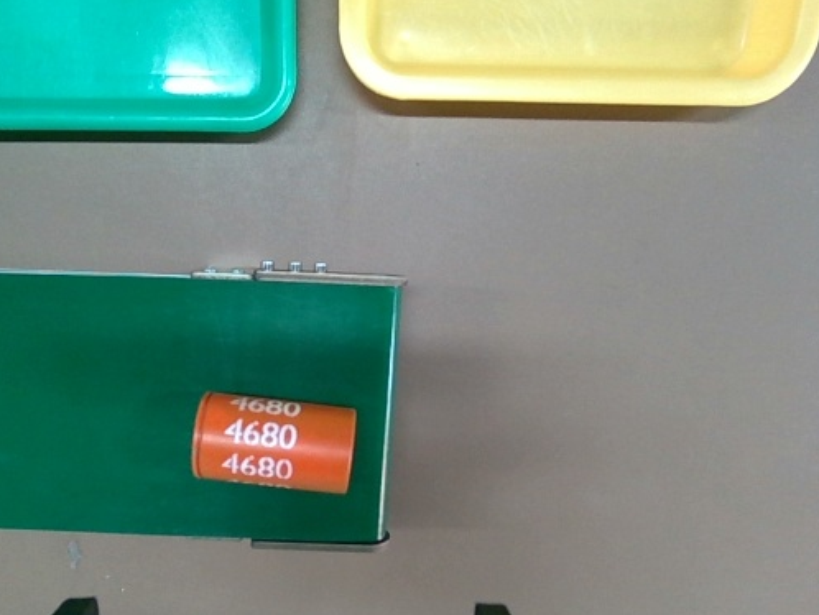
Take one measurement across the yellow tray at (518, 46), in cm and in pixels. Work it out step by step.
Actual size ≈ 26.1 cm
Opposite edges: (342, 47), (814, 47)
Size in pixels = 814 - 342 = 472 px
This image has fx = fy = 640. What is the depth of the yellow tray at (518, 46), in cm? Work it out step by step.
Distance = focal length × actual size / size in pixels = 640 × 26.1 / 472 = 35.4 cm
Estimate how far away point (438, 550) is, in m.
0.452
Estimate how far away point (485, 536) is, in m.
0.449
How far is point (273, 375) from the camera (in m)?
0.350
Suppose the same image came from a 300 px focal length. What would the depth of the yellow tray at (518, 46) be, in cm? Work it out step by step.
Distance = focal length × actual size / size in pixels = 300 × 26.1 / 472 = 16.6 cm
